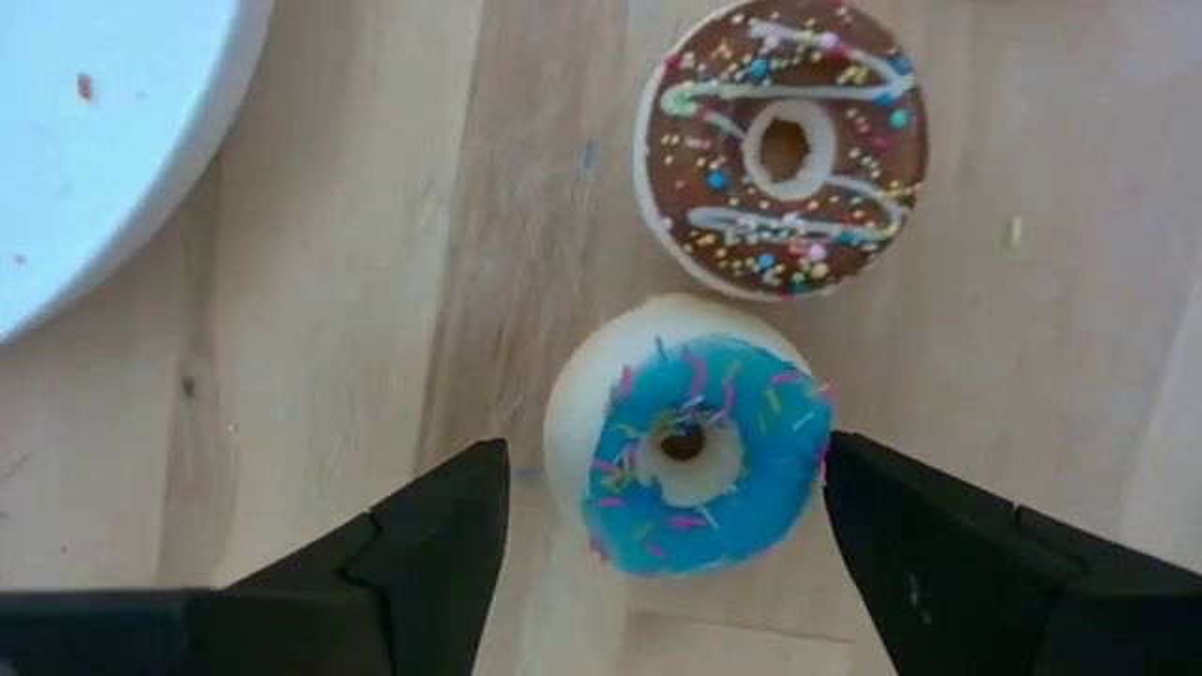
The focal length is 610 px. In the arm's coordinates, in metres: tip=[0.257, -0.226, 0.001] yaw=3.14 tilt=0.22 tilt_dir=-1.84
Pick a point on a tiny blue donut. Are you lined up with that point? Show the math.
Tiny blue donut: pixel (693, 457)
Spot straight below the gripper: (662, 450)
Offset right in the picture ≈ 0.004 m
Offset up in the picture ≈ 0.002 m
Picture right, in the arm's axes = (cos(yaw), sin(yaw)) = (cos(3.14), sin(3.14)) = (-1.000, 0.002)
Picture up, in the arm's axes = (-sin(yaw), cos(yaw)) = (-0.002, -1.000)
Move = offset right · picture right + offset up · picture up = 0.004 · (-1.000, 0.002) + 0.002 · (-0.002, -1.000) = (-0.004, -0.002) m
Target = tip + move = (0.257, -0.226) + (-0.004, -0.002) = (0.253, -0.228) m
Length of the move = √((-0.004)² + (-0.002)²) = 0.004 m
Lined up (within 0.02 m)? 0.004 < 0.02, so yes
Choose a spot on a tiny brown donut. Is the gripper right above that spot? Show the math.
Tiny brown donut: pixel (785, 145)
Spot straight below the gripper: (662, 450)
Offset right in the picture ≈ 0.019 m
Offset up in the picture ≈ 0.052 m
Picture right, in the arm's axes = (cos(yaw), sin(yaw)) = (cos(3.14), sin(3.14)) = (-1.000, 0.002)
Picture up, in the arm's axes = (-sin(yaw), cos(yaw)) = (-0.002, -1.000)
Move = offset right · picture right + offset up · picture up = 0.019 · (-1.000, 0.002) + 0.052 · (-0.002, -1.000) = (-0.019, -0.052) m
Target = tip + move = (0.257, -0.226) + (-0.019, -0.052) = (0.238, -0.278) m
Length of the move = √((-0.019)² + (-0.052)²) = 0.055 m
Lined up (within 0.02 m)? 0.055 ≥ 0.02, so no
